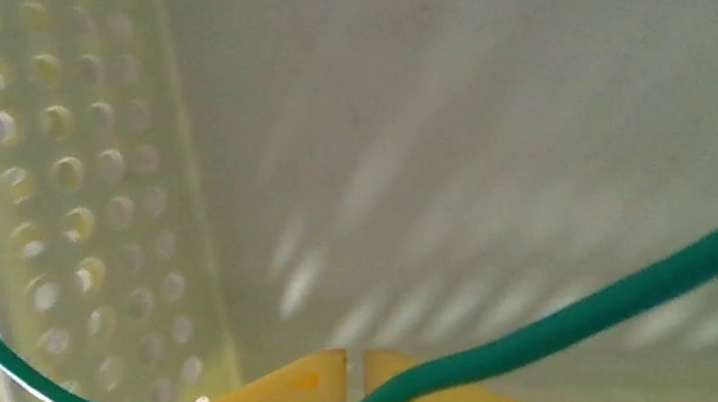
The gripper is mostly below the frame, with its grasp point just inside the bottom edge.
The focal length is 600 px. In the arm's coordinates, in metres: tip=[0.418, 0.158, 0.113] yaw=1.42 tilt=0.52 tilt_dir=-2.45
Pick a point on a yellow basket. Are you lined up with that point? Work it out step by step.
Yellow basket: pixel (493, 40)
Going straight down, the gripper lands at: (471, 240)
Offset right in the image ≈ 0.005 m
Offset up in the image ≈ 0.059 m
Image right, in the arm's axes = (cos(yaw), sin(yaw)) = (cos(1.42), sin(1.42)) = (0.150, 0.989)
Image up, in the arm's axes = (-sin(yaw), cos(yaw)) = (-0.989, 0.150)
Move = offset right × image right + offset up × image up = 0.005 × (0.150, 0.989) + 0.059 × (-0.989, 0.150) = (-0.058, 0.014) m
Target = tip + move = (0.418, 0.158) + (-0.058, 0.014) = (0.360, 0.172) m
Distance to move = √((-0.058)² + 0.014²) = 0.060 m
Lined up (within 0.02 m)? 0.060 ≥ 0.02, so no
